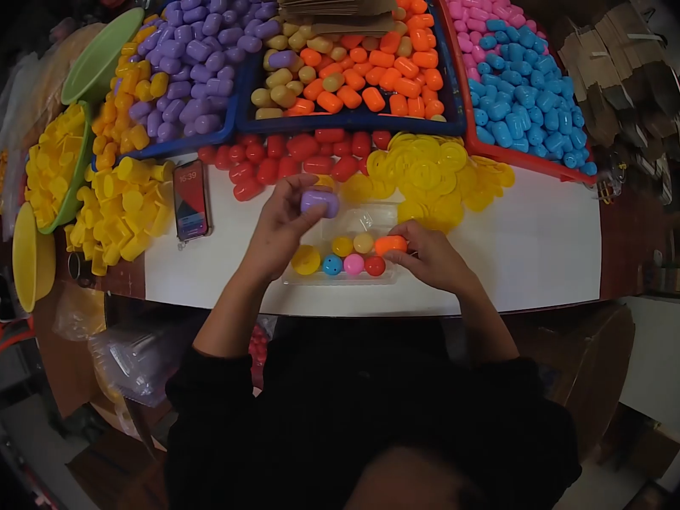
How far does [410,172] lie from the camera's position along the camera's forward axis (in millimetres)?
384

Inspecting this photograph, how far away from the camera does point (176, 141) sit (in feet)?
1.204

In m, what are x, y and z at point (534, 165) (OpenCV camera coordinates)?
(0.374, -0.173, 0.379)

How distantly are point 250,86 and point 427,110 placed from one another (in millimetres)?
315

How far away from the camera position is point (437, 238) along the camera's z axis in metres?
0.317

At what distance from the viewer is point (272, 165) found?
0.407m

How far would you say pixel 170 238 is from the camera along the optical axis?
1.390 ft

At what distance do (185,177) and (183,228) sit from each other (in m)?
0.097

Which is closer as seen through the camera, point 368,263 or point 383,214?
point 368,263

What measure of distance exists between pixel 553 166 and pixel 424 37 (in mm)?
357

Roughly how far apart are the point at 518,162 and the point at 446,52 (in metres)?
0.249

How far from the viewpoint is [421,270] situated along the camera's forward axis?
319mm

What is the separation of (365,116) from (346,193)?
14.0cm

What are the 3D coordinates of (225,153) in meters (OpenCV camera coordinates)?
(-0.196, -0.171, 0.391)

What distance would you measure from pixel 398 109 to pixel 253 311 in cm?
40.2

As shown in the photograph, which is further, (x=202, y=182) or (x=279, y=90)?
(x=202, y=182)

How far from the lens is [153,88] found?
0.939 feet

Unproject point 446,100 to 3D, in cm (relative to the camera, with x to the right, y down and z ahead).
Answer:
(18.7, -27.5, 37.8)

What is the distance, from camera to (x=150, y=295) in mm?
429

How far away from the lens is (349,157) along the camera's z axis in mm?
409
